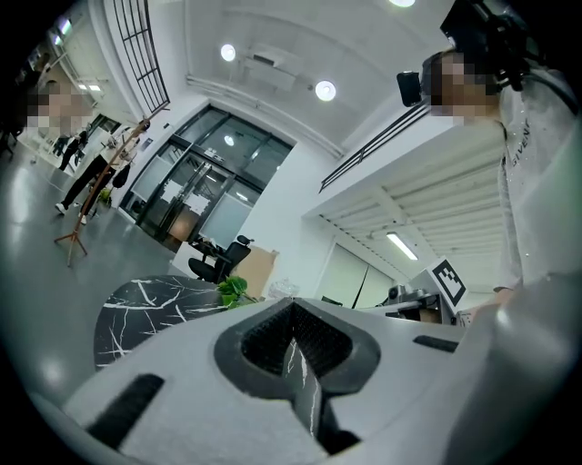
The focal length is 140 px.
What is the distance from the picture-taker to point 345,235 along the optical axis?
3874 mm

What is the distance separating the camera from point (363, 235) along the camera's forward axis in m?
3.521

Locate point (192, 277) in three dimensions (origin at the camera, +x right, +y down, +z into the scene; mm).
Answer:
(-1818, 840, 2145)

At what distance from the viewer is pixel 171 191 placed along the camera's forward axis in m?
2.910

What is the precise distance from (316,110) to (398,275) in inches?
245.81

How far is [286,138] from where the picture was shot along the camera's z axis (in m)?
3.843

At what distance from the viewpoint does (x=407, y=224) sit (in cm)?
211.8

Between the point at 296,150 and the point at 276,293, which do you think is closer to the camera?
the point at 276,293

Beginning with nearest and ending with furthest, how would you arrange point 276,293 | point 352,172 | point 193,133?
point 276,293
point 352,172
point 193,133

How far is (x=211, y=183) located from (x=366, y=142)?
406.7 cm

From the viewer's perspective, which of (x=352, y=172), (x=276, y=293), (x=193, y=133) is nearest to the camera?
(x=276, y=293)

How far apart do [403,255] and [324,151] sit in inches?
158.13

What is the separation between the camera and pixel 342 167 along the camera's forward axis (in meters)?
3.045

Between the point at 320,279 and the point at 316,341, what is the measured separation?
3694mm

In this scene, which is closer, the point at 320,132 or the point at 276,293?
the point at 276,293

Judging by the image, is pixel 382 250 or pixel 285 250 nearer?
pixel 285 250

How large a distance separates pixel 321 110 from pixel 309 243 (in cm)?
372.3

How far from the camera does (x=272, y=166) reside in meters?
3.792

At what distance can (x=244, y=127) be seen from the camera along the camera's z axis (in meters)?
3.733

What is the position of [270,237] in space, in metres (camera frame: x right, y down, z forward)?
(-0.498, 0.134, 3.264)

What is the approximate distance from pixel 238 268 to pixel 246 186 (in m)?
2.170

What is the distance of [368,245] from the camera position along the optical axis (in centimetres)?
389.4

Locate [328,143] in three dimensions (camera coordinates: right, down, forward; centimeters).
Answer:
(111.7, -263.9, 363.1)
